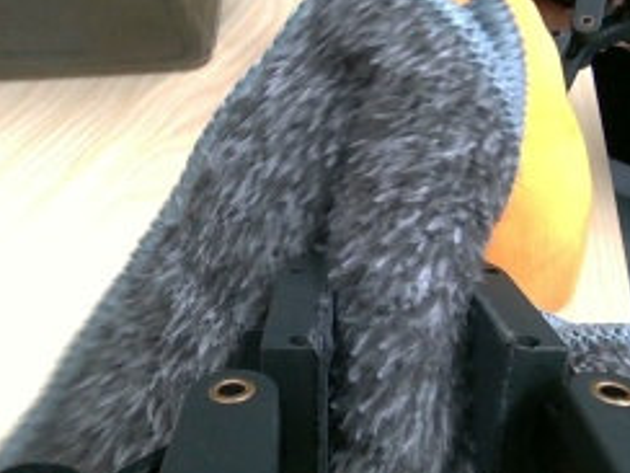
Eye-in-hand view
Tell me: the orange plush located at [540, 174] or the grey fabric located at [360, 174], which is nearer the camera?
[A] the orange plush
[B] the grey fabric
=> B
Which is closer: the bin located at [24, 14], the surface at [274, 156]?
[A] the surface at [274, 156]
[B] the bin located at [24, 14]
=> A
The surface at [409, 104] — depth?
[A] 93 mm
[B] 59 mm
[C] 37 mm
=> A
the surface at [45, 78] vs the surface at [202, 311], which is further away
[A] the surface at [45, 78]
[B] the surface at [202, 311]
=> A
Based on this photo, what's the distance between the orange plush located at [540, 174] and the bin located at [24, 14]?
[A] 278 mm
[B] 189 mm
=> A
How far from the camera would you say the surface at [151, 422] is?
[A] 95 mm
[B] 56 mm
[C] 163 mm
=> A
